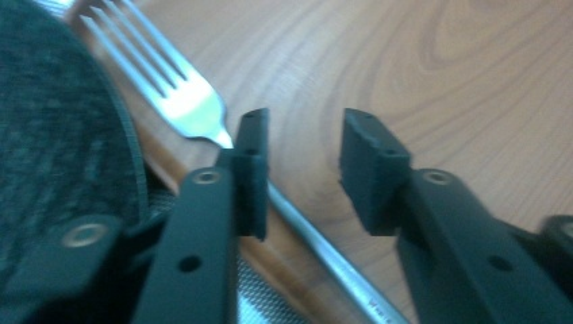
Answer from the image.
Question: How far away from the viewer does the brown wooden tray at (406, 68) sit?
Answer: 142 mm

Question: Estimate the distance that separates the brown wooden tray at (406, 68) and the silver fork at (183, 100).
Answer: 105 mm

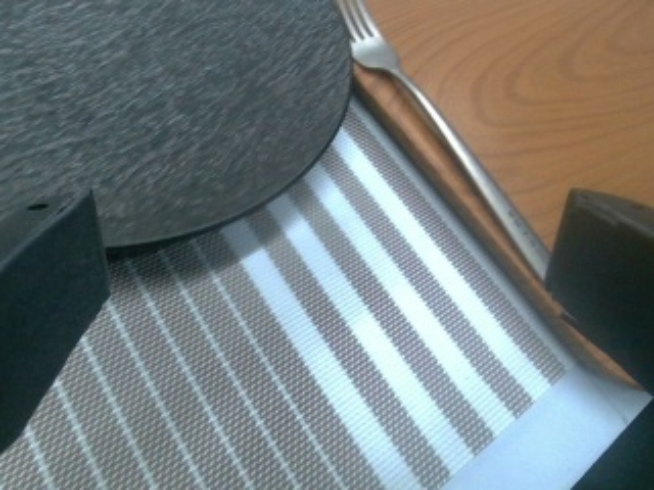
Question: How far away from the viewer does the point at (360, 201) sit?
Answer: 199 mm

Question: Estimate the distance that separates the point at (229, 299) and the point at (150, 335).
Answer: 31 mm

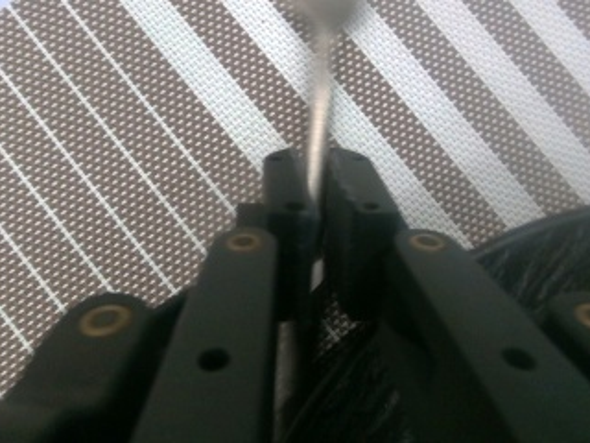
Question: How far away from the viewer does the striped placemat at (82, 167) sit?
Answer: 107 mm

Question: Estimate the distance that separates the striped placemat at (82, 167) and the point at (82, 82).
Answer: 24 mm

